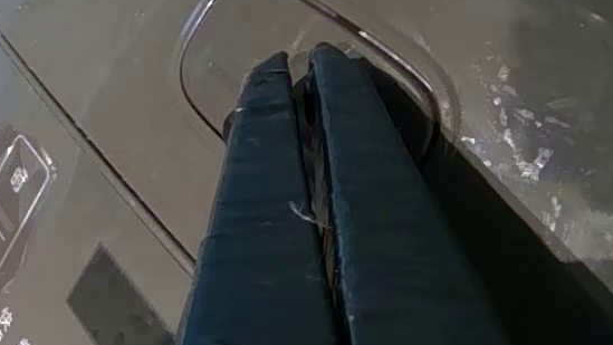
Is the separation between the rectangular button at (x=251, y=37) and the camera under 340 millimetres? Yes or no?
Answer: Yes.
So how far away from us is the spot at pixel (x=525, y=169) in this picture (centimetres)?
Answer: 12.5 centimetres.
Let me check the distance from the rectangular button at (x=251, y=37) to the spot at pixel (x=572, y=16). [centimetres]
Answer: 7.0 centimetres.
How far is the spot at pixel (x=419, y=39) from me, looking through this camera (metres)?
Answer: 0.140 metres.
